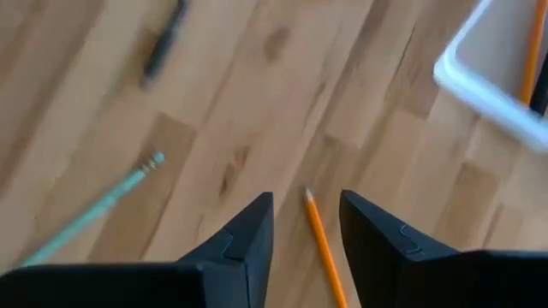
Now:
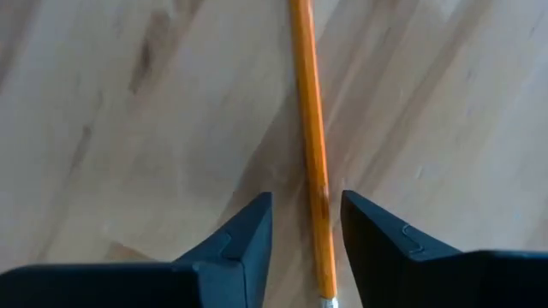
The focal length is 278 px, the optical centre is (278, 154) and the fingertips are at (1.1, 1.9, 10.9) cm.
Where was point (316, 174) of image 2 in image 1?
[316, 217]
